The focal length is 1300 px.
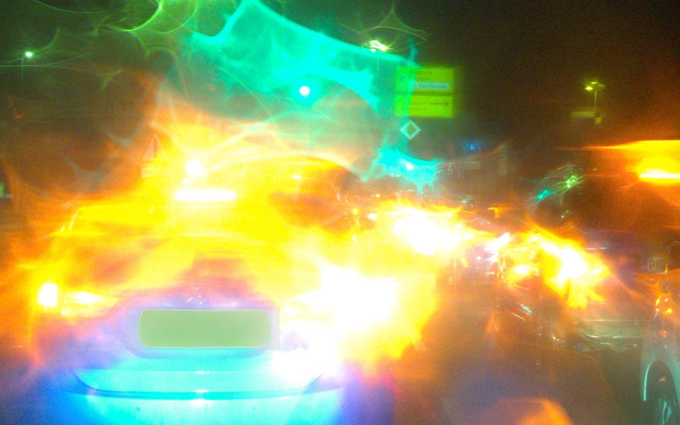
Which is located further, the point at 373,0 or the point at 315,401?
the point at 373,0

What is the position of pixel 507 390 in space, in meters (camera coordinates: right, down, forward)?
(1.29, 1.36, 9.99)

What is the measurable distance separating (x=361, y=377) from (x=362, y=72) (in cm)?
4466

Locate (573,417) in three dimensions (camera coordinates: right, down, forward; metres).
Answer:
(1.66, 1.45, 9.24)

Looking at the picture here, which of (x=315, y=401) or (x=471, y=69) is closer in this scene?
(x=315, y=401)

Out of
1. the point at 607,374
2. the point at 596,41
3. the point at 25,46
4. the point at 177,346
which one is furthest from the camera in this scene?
the point at 596,41

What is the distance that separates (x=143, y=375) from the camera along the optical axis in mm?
5595

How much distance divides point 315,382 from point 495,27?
1769 inches

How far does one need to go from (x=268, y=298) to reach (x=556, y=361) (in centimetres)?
478

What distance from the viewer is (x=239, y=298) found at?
18.5ft

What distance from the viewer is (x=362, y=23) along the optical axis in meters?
49.6

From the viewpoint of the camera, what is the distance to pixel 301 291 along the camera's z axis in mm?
5656

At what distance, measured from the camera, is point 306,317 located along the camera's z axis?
18.6ft

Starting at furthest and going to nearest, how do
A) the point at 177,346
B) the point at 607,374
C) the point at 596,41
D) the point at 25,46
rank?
the point at 596,41
the point at 25,46
the point at 607,374
the point at 177,346

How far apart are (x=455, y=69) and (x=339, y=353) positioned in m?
44.8

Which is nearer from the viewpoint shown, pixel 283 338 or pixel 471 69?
pixel 283 338

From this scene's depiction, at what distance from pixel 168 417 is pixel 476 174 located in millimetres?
40939

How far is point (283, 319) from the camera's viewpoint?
5634 millimetres

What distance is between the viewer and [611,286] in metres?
9.80

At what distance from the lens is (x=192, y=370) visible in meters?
5.59

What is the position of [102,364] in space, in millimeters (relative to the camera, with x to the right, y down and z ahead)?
(-1034, 658, 5634)

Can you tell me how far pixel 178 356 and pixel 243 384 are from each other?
0.31 m

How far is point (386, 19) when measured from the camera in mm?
49615
